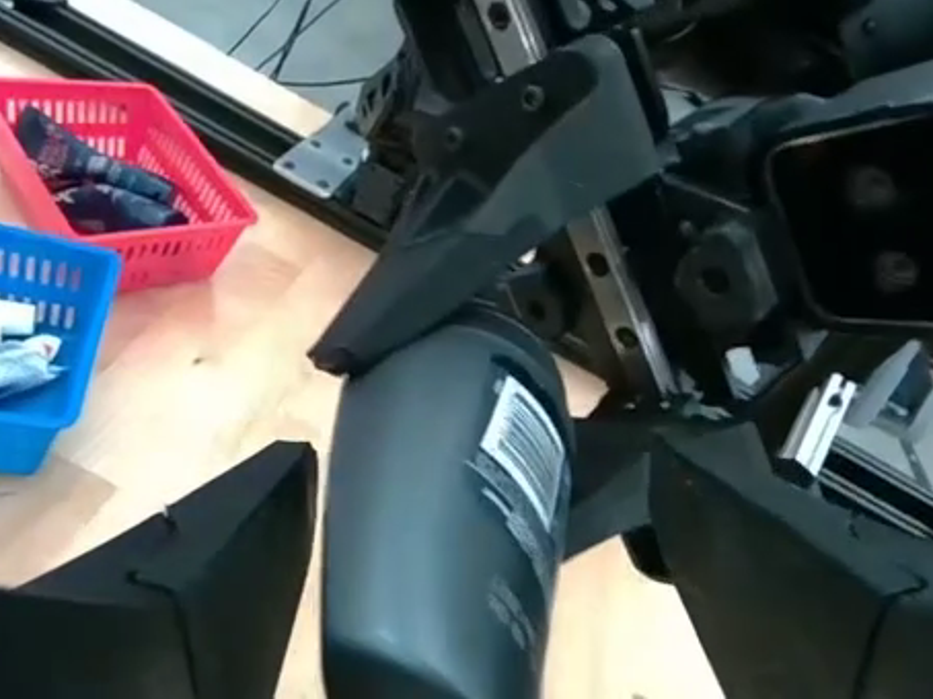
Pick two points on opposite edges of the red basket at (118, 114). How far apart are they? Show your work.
Physical size ≈ 15.9 cm
Edges: (29, 79), (195, 278)
Size in the image = √((195 - 29)² + (278 - 79)²) = 259 px
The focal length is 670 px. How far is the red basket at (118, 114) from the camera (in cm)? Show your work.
Depth = focal length · physical size / size in the image = 670 · 15.9 / 259 = 41.1 cm
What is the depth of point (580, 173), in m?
0.13
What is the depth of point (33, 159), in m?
0.41
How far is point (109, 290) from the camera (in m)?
0.32
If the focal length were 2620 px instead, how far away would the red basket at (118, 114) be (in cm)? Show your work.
Depth = focal length · physical size / size in the image = 2620 · 15.9 / 259 = 160.8 cm
